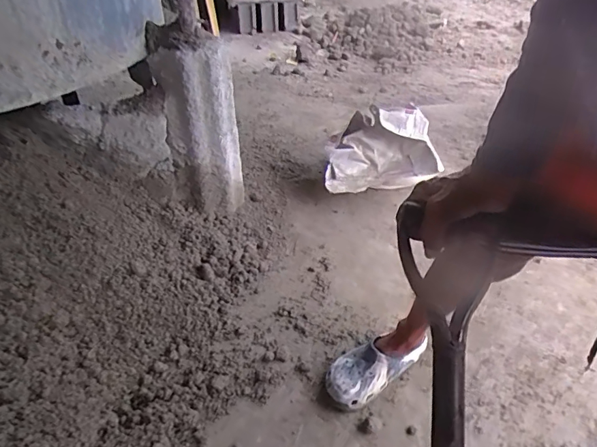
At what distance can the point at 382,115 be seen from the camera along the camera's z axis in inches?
60.44

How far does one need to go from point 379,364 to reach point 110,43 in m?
0.982

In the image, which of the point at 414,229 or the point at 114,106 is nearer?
the point at 414,229

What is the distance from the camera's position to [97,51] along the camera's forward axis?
3.517 ft

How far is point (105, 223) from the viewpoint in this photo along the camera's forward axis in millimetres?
1100

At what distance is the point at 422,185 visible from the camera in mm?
537

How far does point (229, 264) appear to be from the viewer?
1.264 m

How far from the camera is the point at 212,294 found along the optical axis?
1.166m

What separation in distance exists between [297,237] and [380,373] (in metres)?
0.570

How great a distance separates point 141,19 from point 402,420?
1.181 m

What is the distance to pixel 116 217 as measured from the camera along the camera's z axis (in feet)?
3.797

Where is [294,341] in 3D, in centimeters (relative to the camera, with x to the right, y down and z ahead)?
(-0.9, 28.3, 108.4)

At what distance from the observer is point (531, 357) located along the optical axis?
1.048m

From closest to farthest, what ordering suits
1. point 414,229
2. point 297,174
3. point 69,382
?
1. point 414,229
2. point 69,382
3. point 297,174

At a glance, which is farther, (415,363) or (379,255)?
(379,255)

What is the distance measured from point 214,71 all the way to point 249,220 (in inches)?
19.11

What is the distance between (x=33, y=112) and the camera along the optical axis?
3.742 ft

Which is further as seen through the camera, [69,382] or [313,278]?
[313,278]

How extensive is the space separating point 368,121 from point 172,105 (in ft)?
2.058

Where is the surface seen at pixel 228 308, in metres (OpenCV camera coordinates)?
(-0.179, 0.218, 1.160)

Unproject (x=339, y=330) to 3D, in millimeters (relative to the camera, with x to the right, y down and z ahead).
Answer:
(100, 265, 1116)

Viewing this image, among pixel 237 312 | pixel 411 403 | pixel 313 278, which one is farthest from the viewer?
pixel 313 278

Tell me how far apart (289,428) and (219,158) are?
77.5 centimetres
